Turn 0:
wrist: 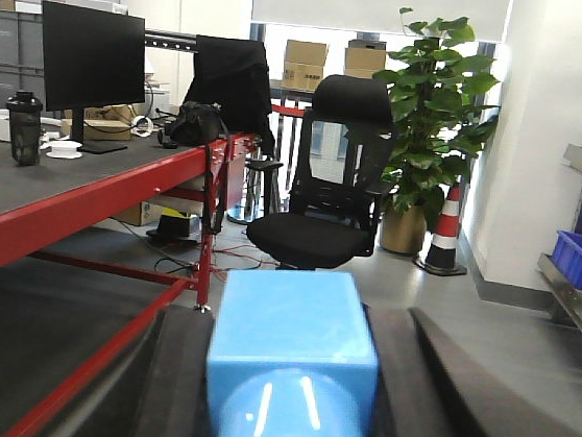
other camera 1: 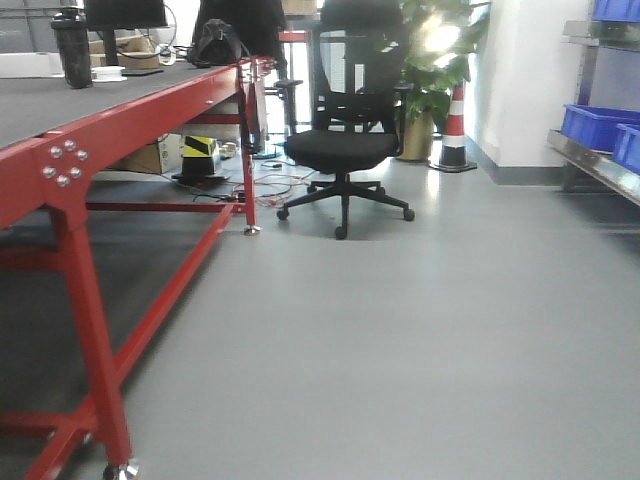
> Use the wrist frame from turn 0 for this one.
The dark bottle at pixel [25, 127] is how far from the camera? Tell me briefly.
Somewhere near 1.40 metres.
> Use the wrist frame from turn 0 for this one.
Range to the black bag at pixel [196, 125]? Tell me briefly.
Approximately 2.07 metres.
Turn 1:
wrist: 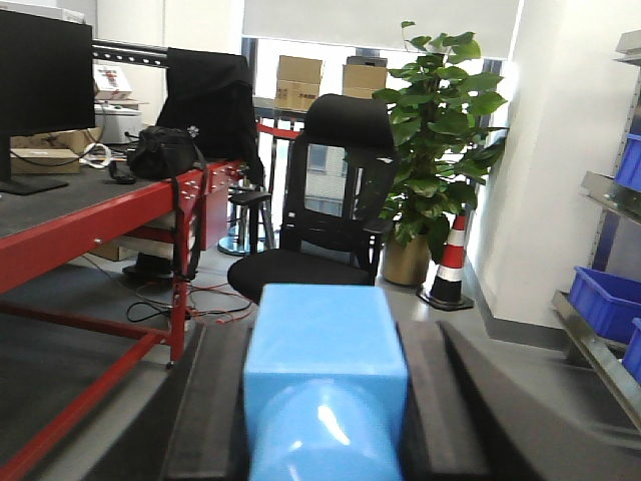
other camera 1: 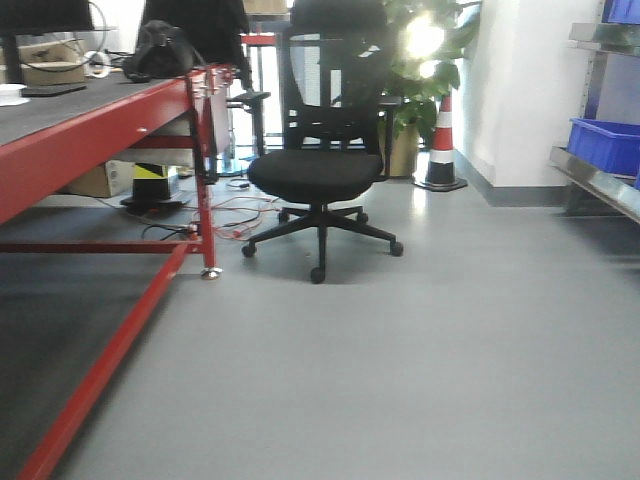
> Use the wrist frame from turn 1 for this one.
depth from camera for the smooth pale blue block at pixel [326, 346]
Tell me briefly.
Roughly 0.09 metres.
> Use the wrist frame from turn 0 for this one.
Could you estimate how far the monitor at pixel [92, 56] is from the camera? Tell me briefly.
Maybe 1.84 metres.
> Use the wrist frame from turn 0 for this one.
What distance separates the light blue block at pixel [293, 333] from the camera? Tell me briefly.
0.09 metres from the camera.
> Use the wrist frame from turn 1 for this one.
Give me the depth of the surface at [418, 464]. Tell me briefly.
Somewhere near 0.08 metres.
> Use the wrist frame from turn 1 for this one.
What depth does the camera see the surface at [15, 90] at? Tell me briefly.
1.32 metres, roughly.
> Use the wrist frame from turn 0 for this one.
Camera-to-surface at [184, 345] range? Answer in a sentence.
It's about 0.09 metres away.
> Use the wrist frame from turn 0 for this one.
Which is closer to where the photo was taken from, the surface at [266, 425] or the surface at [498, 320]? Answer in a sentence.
It looks like the surface at [266, 425] is nearer.
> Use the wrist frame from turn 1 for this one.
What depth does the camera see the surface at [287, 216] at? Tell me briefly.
Close to 2.29 metres.
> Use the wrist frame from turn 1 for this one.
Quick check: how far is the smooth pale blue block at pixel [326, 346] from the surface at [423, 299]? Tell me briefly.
Close to 2.94 metres.
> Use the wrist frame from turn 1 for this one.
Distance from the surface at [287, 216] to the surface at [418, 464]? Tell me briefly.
Somewhere around 2.22 metres.
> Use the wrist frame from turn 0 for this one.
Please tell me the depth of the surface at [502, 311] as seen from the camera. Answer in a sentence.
I'd estimate 2.88 metres.
